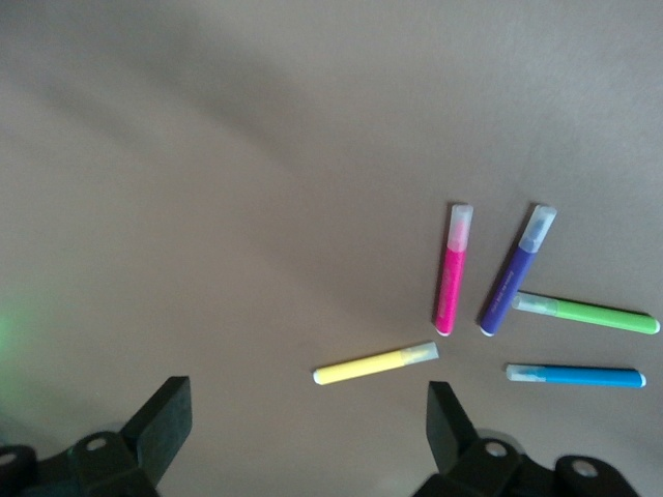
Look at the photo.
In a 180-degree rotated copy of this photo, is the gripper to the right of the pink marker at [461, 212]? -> yes
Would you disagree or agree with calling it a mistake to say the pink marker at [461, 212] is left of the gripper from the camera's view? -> agree
